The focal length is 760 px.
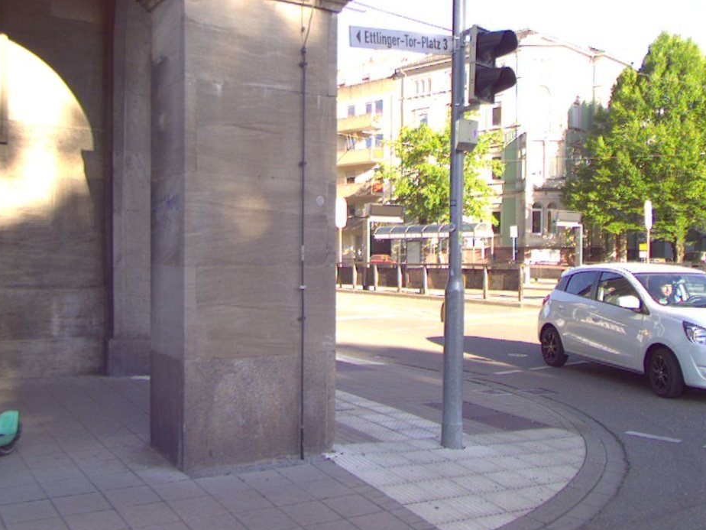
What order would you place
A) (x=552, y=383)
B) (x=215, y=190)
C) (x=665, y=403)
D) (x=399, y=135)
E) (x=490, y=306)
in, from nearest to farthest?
(x=215, y=190), (x=665, y=403), (x=552, y=383), (x=490, y=306), (x=399, y=135)

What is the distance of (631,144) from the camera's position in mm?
47109

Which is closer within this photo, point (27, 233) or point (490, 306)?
point (27, 233)

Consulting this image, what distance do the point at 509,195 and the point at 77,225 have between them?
50.4 metres

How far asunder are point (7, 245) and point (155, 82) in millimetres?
3122

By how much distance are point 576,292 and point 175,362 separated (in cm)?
726

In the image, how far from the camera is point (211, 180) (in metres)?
5.05

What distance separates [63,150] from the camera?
7.76 metres

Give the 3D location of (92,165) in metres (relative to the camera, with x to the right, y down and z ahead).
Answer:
(-2.79, -1.03, 7.94)

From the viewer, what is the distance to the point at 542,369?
10.7 metres

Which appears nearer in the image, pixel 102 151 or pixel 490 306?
pixel 102 151

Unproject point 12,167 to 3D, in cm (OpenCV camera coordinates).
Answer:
(-346, -96, 749)

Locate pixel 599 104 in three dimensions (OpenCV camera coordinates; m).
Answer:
(18.44, -11.61, 58.54)

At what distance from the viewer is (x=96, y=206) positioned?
7965 mm

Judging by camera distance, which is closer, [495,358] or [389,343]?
[495,358]

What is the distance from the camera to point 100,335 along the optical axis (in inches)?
314

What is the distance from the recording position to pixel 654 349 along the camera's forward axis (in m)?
9.32

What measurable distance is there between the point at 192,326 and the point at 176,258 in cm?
47

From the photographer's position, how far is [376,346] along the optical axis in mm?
13403

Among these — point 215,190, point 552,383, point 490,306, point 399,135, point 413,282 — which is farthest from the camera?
point 399,135

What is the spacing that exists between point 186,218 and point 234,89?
35.9 inches

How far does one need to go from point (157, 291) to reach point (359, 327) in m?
10.9

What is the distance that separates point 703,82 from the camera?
156 feet
